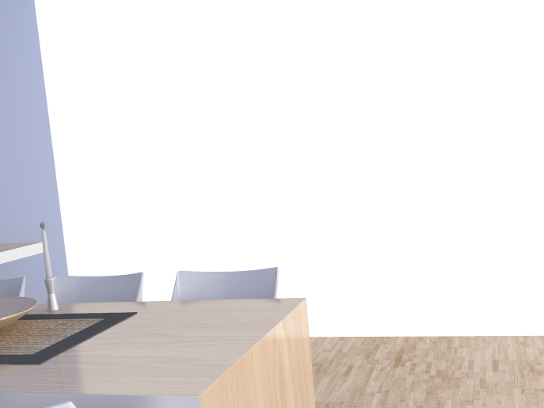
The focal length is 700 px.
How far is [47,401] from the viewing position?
1.65 m

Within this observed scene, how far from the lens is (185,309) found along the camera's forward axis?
2.47m

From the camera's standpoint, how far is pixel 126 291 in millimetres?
2992

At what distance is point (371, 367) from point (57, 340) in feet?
7.17

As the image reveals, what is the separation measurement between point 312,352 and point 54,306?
203 cm

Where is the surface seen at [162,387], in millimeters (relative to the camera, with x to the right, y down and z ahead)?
(-256, 430, 1619)

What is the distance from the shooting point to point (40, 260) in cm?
485

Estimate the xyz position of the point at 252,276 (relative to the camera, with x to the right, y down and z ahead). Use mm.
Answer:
(-77, 293, 2839)

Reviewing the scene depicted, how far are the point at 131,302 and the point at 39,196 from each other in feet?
8.20

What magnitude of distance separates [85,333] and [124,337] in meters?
0.16

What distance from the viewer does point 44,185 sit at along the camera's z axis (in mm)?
4959

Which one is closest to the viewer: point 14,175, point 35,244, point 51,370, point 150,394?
point 150,394

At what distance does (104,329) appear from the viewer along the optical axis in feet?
7.40

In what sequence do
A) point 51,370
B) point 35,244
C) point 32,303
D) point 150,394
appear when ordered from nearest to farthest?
point 150,394 → point 51,370 → point 32,303 → point 35,244

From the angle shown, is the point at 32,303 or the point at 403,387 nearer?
the point at 32,303

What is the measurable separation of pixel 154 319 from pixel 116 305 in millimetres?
358

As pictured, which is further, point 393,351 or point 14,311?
point 393,351

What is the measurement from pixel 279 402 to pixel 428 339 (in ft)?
8.12

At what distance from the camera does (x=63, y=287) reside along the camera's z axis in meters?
3.06

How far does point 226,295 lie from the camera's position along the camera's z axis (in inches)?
113

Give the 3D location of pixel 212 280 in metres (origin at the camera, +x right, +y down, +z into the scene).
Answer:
(-0.25, 0.32, 2.89)

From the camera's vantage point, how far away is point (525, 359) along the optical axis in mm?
3829

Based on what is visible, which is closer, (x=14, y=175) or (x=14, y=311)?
(x=14, y=311)
